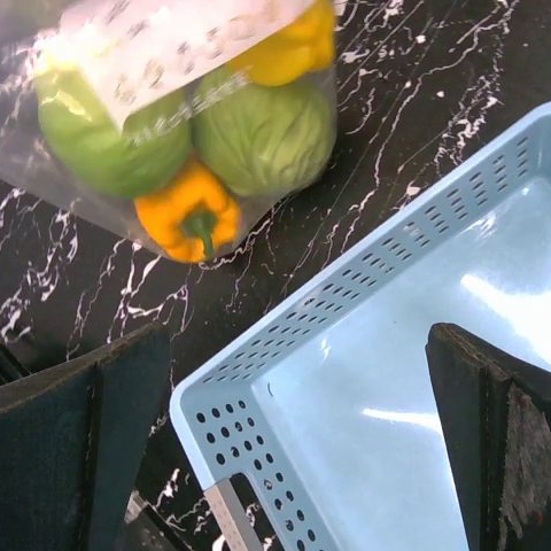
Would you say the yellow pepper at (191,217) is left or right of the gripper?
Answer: Left
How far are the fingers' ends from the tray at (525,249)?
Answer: 8.1 in
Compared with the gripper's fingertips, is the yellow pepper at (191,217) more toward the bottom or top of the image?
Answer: Top
